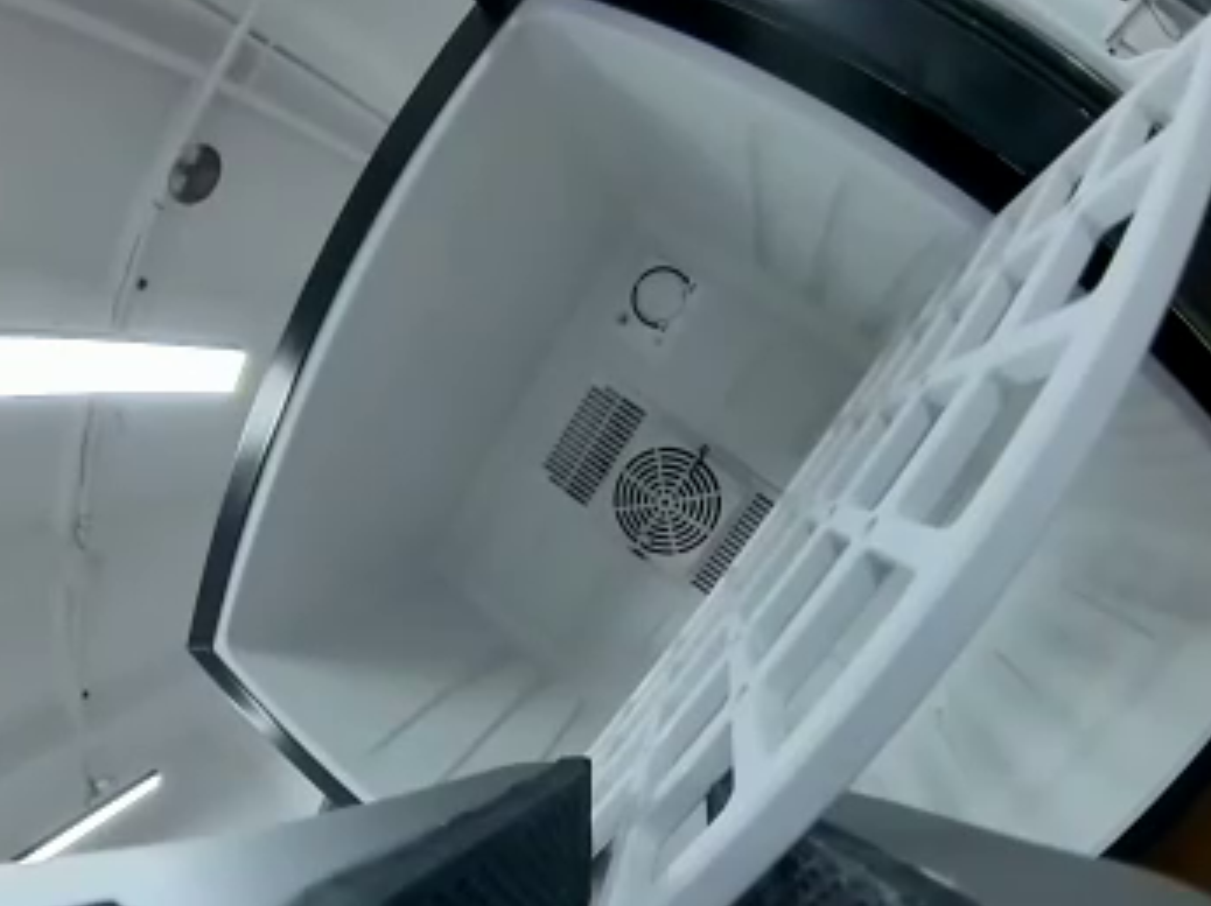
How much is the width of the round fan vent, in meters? ~0.081 metres.
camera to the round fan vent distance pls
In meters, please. ~0.385 metres.
